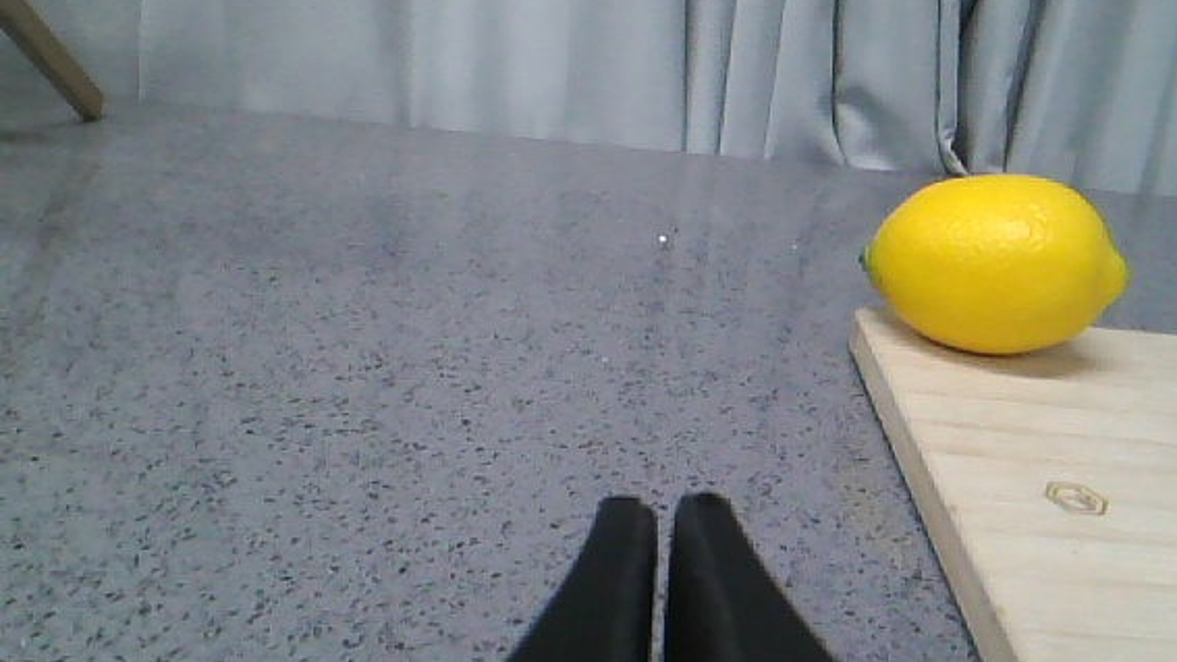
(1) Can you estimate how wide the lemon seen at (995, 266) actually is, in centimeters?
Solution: 7.9
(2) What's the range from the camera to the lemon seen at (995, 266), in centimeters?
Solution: 35.6
